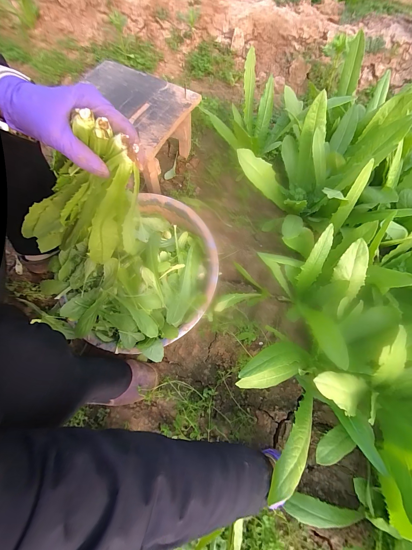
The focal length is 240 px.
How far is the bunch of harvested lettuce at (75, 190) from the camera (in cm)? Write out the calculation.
Edges: (92, 112), (92, 264)
Real span ≈ 21.7 cm
Apparent span = 264 - 112 = 152 px
Distance = focal length * real span / apparent span = 240 * 21.7 / 152 = 34.3 cm
